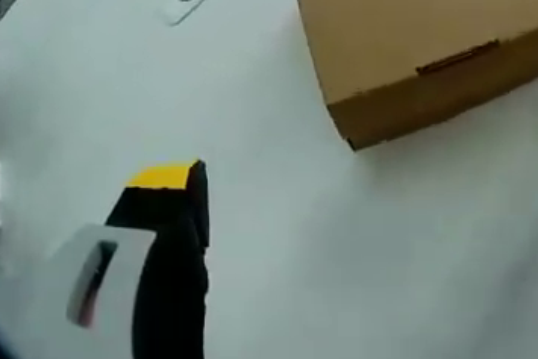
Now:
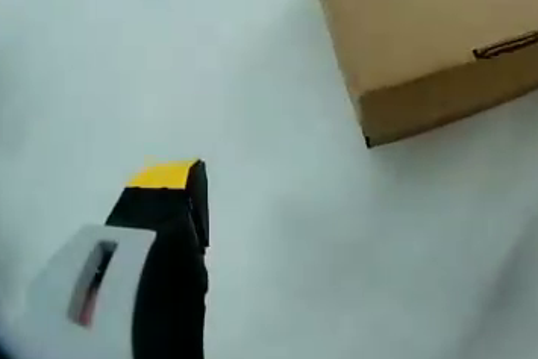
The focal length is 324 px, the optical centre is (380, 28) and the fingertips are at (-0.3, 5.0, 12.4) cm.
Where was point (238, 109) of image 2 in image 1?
[241, 124]
